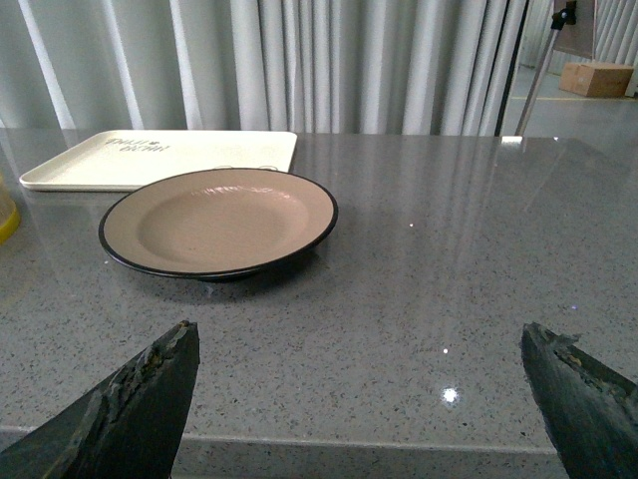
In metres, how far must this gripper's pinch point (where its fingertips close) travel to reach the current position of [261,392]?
0.183

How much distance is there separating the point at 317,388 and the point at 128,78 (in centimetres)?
74.4

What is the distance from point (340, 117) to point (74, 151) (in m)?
0.481

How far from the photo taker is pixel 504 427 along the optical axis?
24.1cm

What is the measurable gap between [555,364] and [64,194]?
61.3cm

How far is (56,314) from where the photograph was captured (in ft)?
1.072

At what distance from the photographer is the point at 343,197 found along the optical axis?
0.535 metres

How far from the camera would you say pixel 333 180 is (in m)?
0.585

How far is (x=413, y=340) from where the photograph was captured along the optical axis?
0.304 meters

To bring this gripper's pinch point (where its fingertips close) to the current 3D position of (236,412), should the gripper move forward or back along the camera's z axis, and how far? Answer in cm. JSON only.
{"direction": "forward", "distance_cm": 14.9}

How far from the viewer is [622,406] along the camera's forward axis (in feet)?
0.228

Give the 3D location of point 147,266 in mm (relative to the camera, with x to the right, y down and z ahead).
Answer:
(-132, 17, 303)

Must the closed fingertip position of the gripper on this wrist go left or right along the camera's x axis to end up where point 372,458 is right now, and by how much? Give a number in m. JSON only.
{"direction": "right", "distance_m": 0.023}

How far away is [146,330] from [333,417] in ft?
0.536

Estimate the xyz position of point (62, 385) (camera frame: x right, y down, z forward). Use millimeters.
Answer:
(-173, 95, 264)

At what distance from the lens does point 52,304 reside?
337mm

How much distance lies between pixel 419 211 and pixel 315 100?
0.388 metres

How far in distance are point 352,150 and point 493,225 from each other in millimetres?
311

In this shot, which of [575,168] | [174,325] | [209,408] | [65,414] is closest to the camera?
[65,414]

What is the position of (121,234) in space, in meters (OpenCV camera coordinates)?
(-0.178, -0.009, 0.354)

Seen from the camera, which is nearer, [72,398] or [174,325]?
[72,398]

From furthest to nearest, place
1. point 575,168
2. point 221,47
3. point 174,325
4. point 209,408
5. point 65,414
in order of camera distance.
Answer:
point 221,47, point 575,168, point 174,325, point 209,408, point 65,414

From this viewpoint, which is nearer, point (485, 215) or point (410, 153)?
point (485, 215)

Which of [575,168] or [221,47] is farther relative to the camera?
[221,47]

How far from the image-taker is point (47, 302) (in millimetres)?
340

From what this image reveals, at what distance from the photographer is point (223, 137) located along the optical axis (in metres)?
0.755

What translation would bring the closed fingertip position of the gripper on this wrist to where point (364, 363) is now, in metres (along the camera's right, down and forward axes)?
(0.024, 0.063, 0.183)
